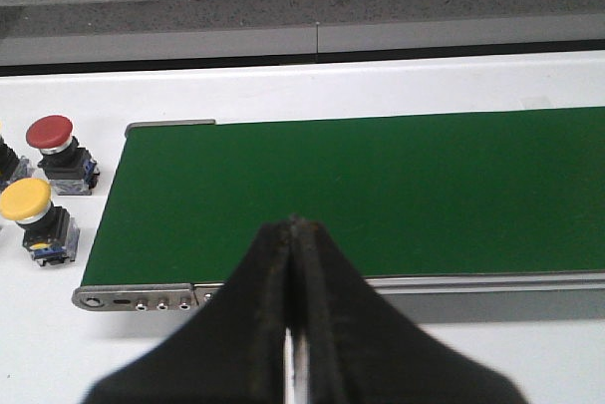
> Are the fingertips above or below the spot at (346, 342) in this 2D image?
Above
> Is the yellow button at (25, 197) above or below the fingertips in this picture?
Above
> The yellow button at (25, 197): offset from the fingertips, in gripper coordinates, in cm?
19.1 to the left, 9.4 down, 23.8 forward
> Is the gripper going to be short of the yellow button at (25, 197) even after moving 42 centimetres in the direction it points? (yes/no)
No
